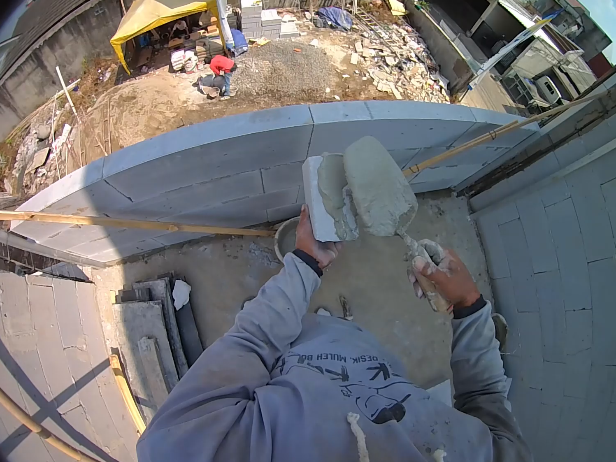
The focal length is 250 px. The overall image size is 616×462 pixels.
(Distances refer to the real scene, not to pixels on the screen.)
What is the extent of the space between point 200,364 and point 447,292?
0.346 meters

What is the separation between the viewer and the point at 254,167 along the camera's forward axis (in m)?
0.774

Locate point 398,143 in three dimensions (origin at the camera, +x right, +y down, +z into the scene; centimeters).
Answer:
(31.5, -31.3, 81.4)

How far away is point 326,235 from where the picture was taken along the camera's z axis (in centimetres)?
42.8

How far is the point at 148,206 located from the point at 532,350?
2210 mm

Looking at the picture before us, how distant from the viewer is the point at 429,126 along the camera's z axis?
2.389ft

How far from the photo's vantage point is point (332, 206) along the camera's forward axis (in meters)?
0.412

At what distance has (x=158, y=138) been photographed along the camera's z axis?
548 millimetres

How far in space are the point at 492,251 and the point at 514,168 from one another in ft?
1.952

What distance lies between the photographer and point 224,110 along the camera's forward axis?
6454 millimetres

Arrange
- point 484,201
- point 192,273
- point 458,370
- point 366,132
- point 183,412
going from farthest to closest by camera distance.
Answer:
point 484,201 → point 192,273 → point 366,132 → point 458,370 → point 183,412

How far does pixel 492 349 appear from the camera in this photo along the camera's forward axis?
0.287 meters

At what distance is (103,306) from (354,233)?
5.479ft

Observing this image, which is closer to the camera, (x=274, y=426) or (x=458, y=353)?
(x=274, y=426)

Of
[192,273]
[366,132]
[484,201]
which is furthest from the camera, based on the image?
[484,201]

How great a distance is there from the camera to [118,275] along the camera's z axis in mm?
1216

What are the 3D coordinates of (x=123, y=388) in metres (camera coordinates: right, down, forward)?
(-1.133, 0.915, 0.986)

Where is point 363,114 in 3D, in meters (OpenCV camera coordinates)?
(0.148, -0.324, 0.639)

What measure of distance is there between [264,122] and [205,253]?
942 millimetres

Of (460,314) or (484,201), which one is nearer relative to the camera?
(460,314)

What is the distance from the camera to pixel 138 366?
2.947 ft

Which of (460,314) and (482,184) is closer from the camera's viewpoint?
(460,314)

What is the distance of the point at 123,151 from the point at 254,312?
570 millimetres
